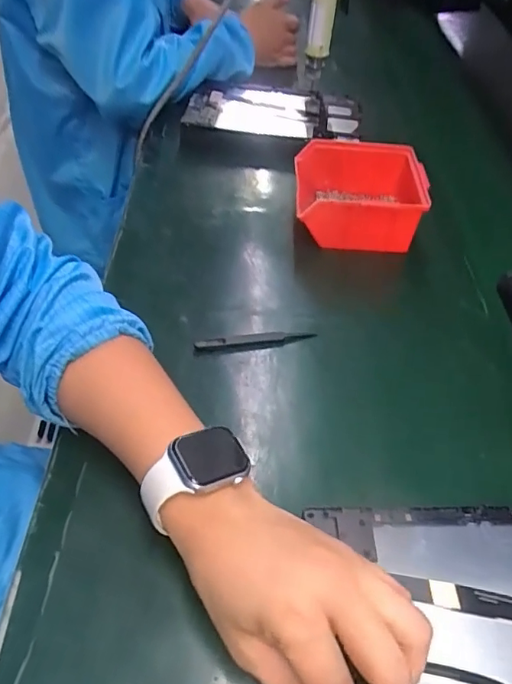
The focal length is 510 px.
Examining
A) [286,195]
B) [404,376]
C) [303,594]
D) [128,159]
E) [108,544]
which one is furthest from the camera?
[128,159]

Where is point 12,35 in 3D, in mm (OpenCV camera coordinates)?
(-316, -398, 663)

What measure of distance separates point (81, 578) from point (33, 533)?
0.158 ft

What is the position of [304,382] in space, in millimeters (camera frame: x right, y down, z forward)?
(45, 38, 477)

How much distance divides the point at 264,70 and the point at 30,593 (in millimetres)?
870

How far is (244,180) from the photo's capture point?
25.21 inches

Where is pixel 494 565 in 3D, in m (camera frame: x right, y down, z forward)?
(0.150, 0.140, 0.321)

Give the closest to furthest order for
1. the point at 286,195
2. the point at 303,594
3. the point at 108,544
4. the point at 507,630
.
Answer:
1. the point at 303,594
2. the point at 507,630
3. the point at 108,544
4. the point at 286,195

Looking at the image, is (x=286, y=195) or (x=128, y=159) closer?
(x=286, y=195)

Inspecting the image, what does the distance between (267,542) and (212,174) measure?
49.7 cm

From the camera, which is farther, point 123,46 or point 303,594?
point 123,46

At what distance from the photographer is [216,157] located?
66.9 centimetres

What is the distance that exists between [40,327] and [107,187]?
55.1 cm

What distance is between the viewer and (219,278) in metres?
0.516

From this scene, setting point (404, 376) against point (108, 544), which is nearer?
point (108, 544)

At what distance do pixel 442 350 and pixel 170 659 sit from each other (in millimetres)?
365

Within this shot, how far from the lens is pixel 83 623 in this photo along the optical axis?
0.316 meters

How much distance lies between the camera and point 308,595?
0.242m

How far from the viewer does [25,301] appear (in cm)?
34.8

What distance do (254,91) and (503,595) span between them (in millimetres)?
671

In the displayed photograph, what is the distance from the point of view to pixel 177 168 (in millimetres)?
647

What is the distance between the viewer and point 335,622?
0.793 ft

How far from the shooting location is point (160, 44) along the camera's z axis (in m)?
0.660
